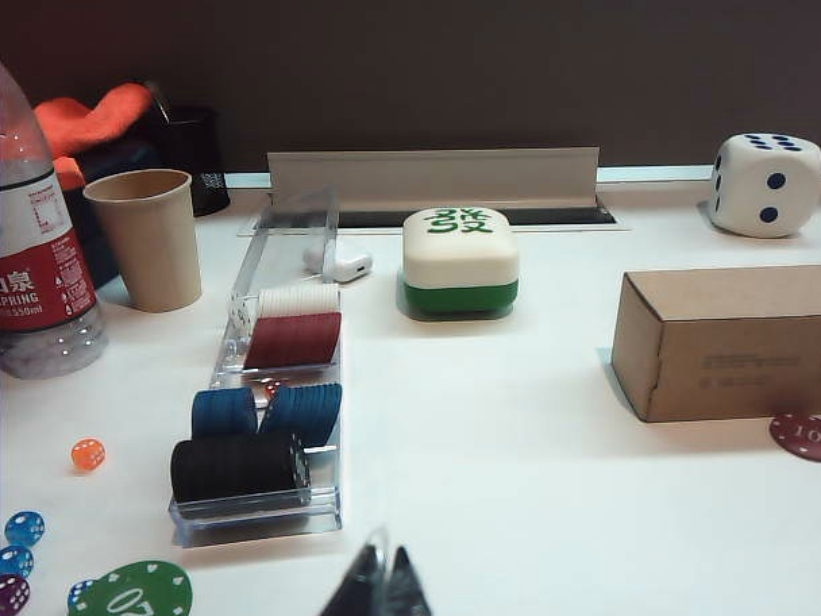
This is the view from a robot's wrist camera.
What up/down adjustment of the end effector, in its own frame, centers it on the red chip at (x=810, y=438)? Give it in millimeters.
140 down
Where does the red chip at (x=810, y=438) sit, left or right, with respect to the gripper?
right
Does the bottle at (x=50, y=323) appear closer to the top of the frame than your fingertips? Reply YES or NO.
YES
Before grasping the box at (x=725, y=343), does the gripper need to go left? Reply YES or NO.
NO
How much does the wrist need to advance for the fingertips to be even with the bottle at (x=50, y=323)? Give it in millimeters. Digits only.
270
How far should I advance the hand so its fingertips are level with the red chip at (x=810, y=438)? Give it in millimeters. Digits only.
205
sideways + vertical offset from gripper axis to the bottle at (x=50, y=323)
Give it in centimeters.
23.8 left; 10.6 down
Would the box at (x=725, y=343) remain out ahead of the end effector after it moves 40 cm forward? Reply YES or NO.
NO
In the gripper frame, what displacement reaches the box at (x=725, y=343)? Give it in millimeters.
161 right; 91 down; 224 forward
